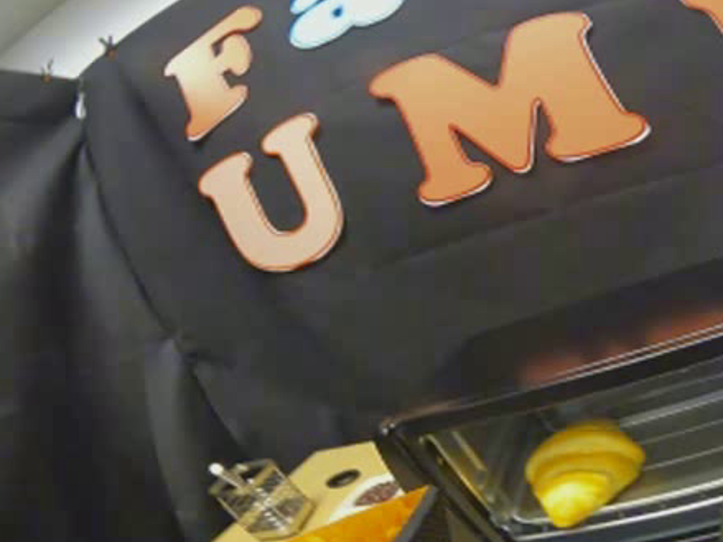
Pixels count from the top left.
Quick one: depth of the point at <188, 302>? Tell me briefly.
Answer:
Looks like 123 centimeters.
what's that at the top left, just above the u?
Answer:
it's an orange letter f stuck on the black cloth.
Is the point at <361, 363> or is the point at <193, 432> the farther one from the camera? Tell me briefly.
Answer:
The point at <193, 432> is the farther one.
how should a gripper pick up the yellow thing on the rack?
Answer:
gently, from both sides
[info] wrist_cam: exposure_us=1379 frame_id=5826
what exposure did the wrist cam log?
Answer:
1379 microseconds
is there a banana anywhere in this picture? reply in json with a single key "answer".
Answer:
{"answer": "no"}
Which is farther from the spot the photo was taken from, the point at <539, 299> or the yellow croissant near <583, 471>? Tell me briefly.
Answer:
The point at <539, 299>, it's more distant.
